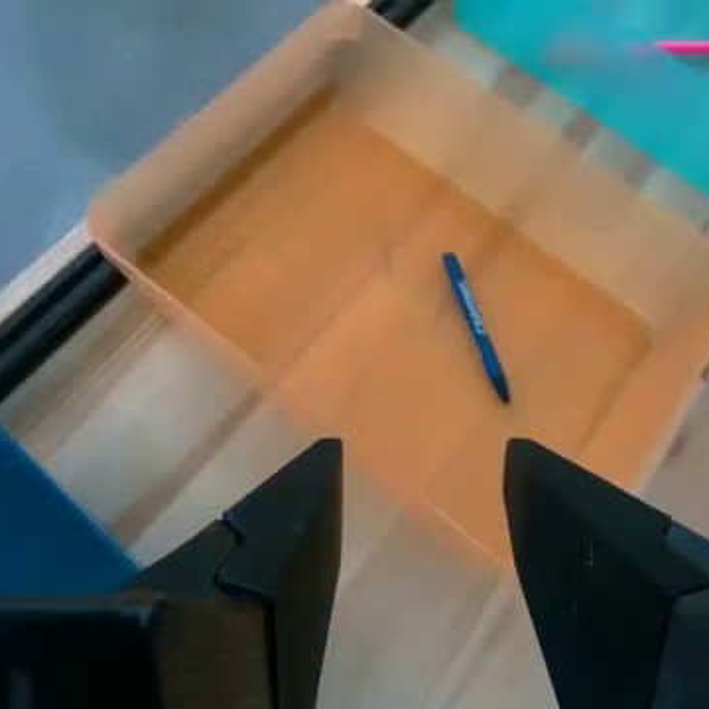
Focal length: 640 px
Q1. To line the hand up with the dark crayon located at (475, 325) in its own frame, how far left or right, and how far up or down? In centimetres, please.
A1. 4.1 right and 4.3 down

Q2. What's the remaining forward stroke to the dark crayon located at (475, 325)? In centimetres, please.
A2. 22.8

